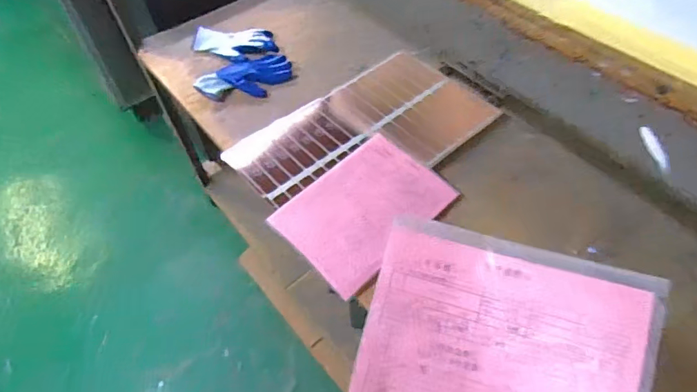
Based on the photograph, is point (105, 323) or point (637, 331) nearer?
point (637, 331)

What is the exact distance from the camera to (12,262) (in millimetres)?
1702

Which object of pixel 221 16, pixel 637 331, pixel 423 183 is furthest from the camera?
pixel 221 16

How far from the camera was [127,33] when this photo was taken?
116.6 centimetres

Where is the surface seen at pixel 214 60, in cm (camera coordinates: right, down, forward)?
(-33.4, -33.9, 112.9)

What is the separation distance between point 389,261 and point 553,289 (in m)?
0.136

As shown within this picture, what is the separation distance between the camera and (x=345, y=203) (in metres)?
0.849

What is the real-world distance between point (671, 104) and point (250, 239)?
1.496m

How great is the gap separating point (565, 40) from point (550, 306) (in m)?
0.235

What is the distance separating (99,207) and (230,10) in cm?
106.2

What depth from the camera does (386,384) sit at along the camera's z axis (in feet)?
1.232

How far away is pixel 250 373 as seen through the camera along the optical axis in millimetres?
1425

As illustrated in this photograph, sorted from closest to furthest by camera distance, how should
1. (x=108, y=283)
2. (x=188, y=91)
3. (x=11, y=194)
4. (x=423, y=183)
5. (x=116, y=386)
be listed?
(x=423, y=183)
(x=188, y=91)
(x=116, y=386)
(x=108, y=283)
(x=11, y=194)

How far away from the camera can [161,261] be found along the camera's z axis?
1678mm

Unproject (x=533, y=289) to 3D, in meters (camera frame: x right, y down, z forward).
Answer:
(0.154, 0.078, 0.376)

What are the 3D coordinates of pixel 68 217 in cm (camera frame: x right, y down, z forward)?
(-114.5, 8.6, 184.5)

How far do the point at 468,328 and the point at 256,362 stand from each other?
3.958 feet

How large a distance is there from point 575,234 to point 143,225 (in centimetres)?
153.6

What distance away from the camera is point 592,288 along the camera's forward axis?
1.179ft

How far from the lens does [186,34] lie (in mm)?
1232

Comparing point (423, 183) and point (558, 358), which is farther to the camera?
point (423, 183)

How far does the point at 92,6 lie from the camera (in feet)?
5.217

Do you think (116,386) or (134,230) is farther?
(134,230)
